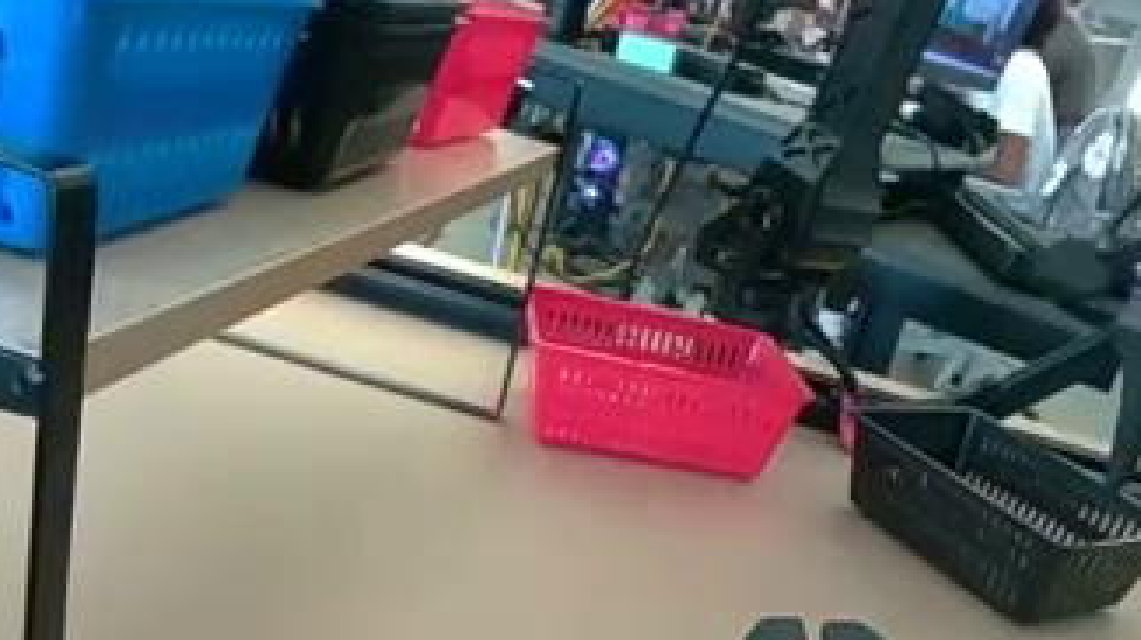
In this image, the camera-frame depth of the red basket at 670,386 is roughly 60.8 centimeters.
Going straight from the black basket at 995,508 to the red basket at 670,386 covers 18.1 centimeters.
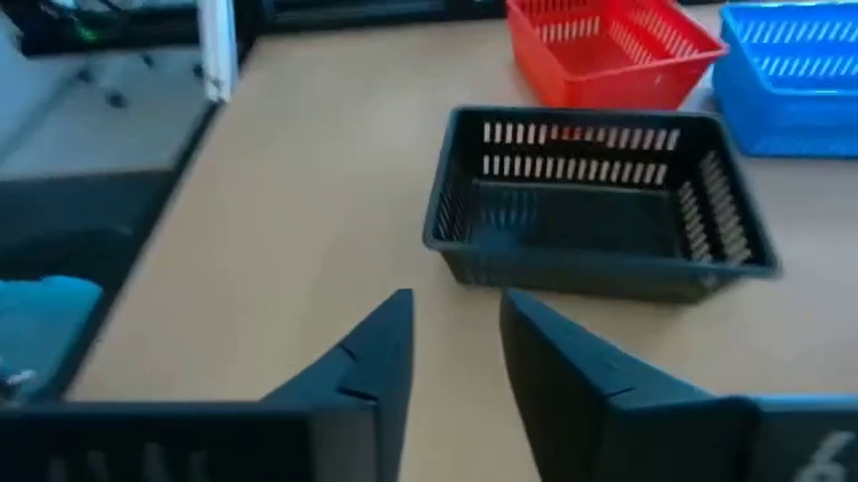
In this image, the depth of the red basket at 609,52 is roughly 40.6 centimeters.
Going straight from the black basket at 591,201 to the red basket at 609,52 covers 20.1 centimeters.
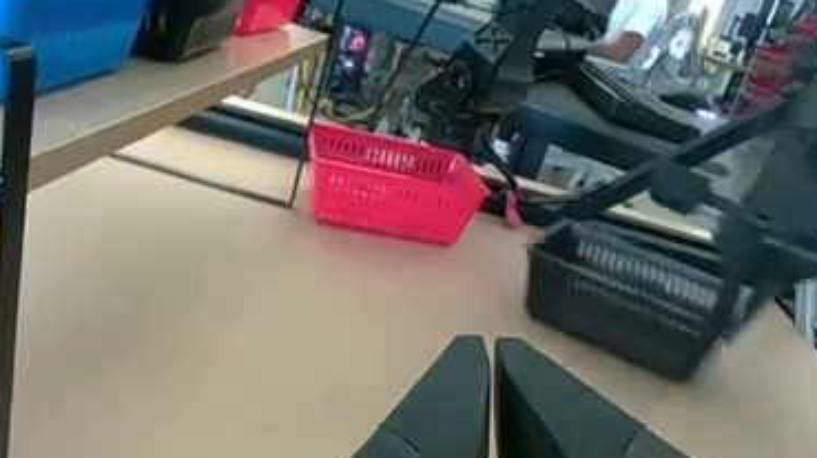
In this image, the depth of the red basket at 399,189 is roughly 61.0 centimeters.
